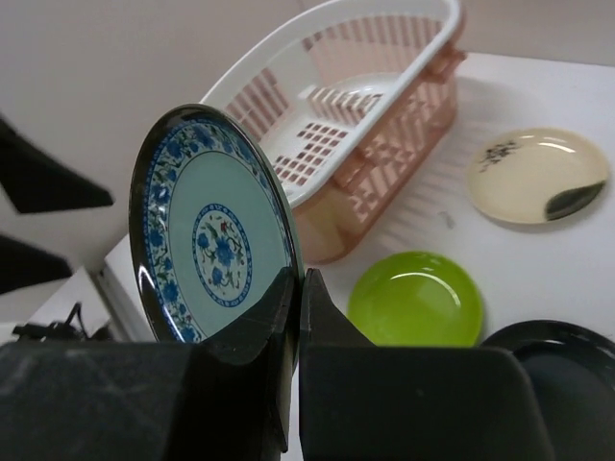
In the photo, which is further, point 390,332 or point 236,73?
point 236,73

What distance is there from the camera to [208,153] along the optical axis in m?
0.184

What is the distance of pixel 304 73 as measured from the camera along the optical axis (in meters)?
0.670

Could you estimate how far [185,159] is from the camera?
0.197m

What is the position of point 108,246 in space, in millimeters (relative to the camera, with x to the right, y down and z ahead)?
(-431, 39, 776)

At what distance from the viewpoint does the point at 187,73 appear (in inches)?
29.44

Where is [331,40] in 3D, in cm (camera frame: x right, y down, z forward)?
(2.6, -31.7, 63.6)

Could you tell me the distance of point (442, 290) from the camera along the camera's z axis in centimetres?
42.6

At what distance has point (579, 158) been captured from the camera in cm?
45.1

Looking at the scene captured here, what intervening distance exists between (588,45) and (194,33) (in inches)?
25.91

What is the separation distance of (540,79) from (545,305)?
352 millimetres

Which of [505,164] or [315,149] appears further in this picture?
[315,149]

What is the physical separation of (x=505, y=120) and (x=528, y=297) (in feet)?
0.882

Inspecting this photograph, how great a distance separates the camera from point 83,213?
2.365ft

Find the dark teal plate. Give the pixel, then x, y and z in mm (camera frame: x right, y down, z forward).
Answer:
(212,239), at (-54, 6, 198)

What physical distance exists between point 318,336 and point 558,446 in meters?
0.347

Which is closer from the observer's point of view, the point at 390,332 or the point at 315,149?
the point at 390,332

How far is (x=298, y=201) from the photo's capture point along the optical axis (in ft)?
1.237
